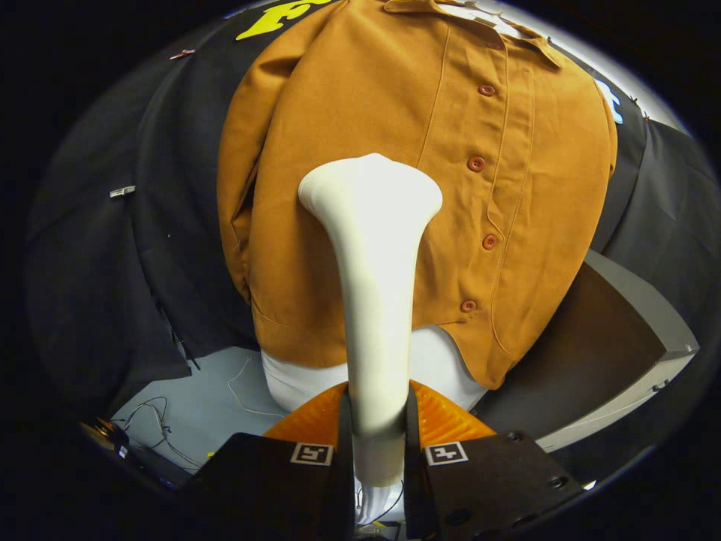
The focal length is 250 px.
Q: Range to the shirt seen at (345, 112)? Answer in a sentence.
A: From the lens, the shirt seen at (345, 112) is about 157 mm away.
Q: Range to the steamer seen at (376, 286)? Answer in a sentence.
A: From the lens, the steamer seen at (376, 286) is about 123 mm away.
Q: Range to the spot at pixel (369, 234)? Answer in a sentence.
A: From the lens, the spot at pixel (369, 234) is about 129 mm away.
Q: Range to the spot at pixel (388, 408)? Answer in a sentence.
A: From the lens, the spot at pixel (388, 408) is about 106 mm away.
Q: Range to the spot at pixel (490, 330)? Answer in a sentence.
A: From the lens, the spot at pixel (490, 330) is about 227 mm away.
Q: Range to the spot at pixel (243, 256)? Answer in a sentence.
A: From the lens, the spot at pixel (243, 256) is about 251 mm away.
